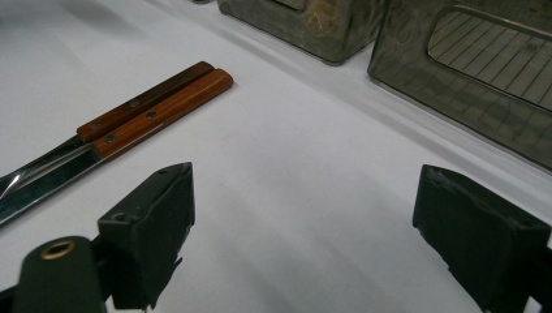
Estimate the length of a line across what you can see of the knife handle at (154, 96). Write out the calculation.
True size ≈ 9.6 cm
Edge pixels: (79, 137), (211, 66)
Size in the image = √((211 − 79)² + (137 − 66)²) = 150 px
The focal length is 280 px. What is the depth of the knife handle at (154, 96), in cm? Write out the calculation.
Distance = focal length × true size ÷ size in the image = 280 × 9.6 ÷ 150 = 17.9 cm
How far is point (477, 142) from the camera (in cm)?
16.8
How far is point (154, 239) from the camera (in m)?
0.066
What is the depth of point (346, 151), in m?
0.166
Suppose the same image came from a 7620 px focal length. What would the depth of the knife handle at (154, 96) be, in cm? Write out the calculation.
Distance = focal length × true size ÷ size in the image = 7620 × 9.6 ÷ 150 = 487.7 cm
